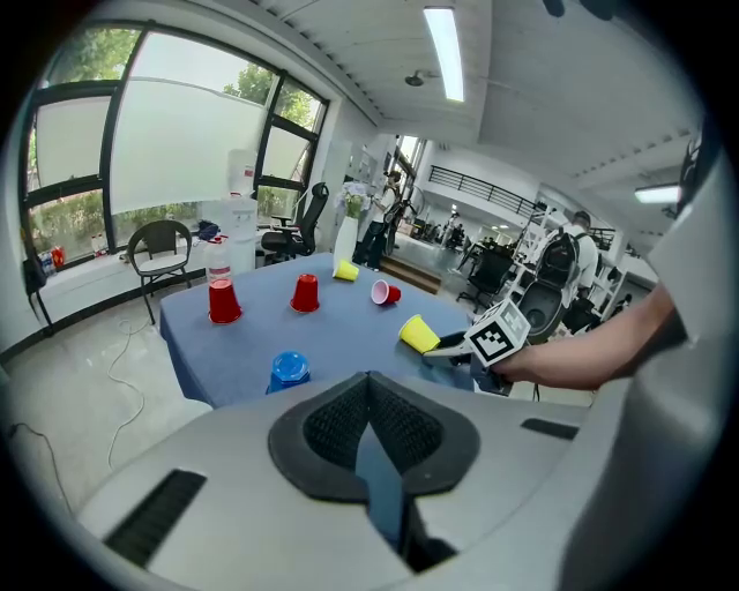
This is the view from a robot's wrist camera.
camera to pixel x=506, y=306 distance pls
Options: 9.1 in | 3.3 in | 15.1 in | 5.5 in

9.1 in

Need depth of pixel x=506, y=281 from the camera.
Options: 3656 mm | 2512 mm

2512 mm

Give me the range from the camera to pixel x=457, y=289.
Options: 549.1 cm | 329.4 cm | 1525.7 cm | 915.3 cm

329.4 cm

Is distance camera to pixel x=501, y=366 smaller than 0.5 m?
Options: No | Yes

Yes

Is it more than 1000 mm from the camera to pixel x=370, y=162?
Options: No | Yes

Yes

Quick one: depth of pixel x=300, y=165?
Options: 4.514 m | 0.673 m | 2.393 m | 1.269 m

2.393 m

